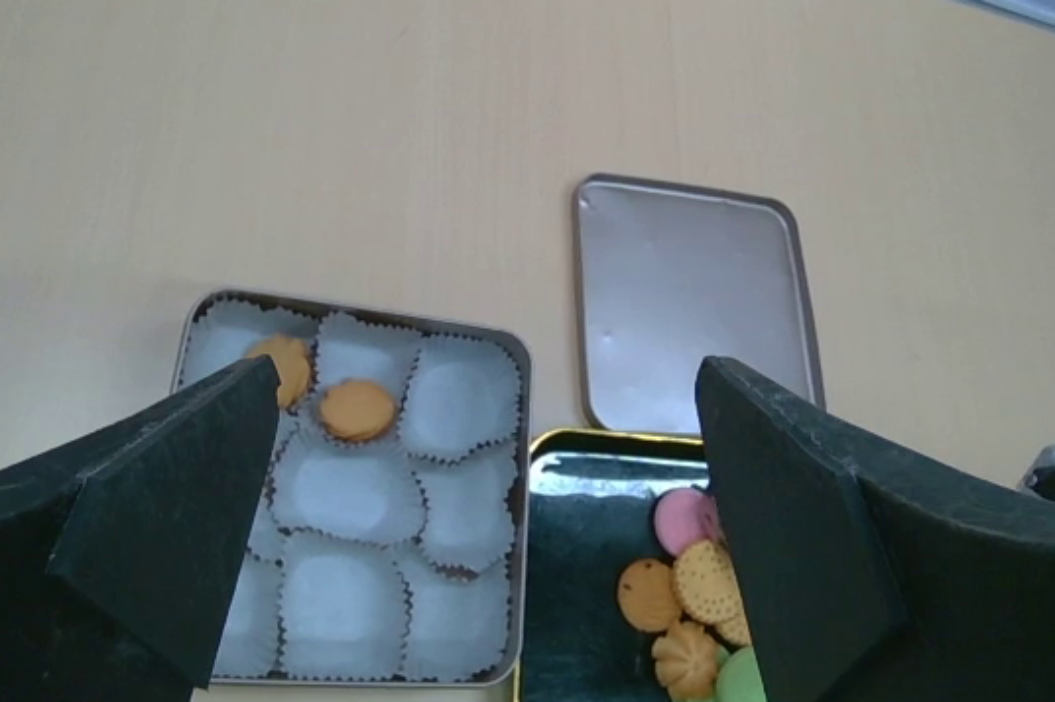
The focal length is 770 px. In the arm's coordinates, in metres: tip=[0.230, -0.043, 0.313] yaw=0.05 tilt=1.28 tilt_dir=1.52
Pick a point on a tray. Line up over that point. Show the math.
Tray: at (587, 689)
Going straight down, the gripper lands at: (336, 508)
Offset right in the image ≈ 0.148 m
Offset up in the image ≈ -0.092 m
Image right, in the arm's axes = (cos(yaw), sin(yaw)) = (cos(0.05), sin(0.05)) = (0.999, 0.050)
Image up, in the arm's axes = (-sin(yaw), cos(yaw)) = (-0.050, 0.999)
Move = offset right * image right + offset up * image up = 0.148 * (0.999, 0.050) + (-0.092) * (-0.050, 0.999) = (0.152, -0.085) m
Target = tip + move = (0.230, -0.043) + (0.152, -0.085) = (0.382, -0.128) m
Length of the move = sqrt(0.152^2 + (-0.085)^2) = 0.174 m
Lined up before the move (within 0.02 m)? 0.174 >= 0.02, so no
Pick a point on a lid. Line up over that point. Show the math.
Lid: at (689, 270)
Going straight down, the gripper lands at: (336, 508)
Offset right in the image ≈ 0.235 m
Offset up in the image ≈ 0.171 m
Image right, in the arm's axes = (cos(yaw), sin(yaw)) = (cos(0.05), sin(0.05)) = (0.999, 0.050)
Image up, in the arm's axes = (-sin(yaw), cos(yaw)) = (-0.050, 0.999)
Move = offset right * image right + offset up * image up = 0.235 * (0.999, 0.050) + 0.171 * (-0.050, 0.999) = (0.226, 0.183) m
Target = tip + move = (0.230, -0.043) + (0.226, 0.183) = (0.456, 0.140) m
Length of the move = sqrt(0.226^2 + 0.183^2) = 0.291 m
Lined up before the move (within 0.02 m)? 0.291 >= 0.02, so no
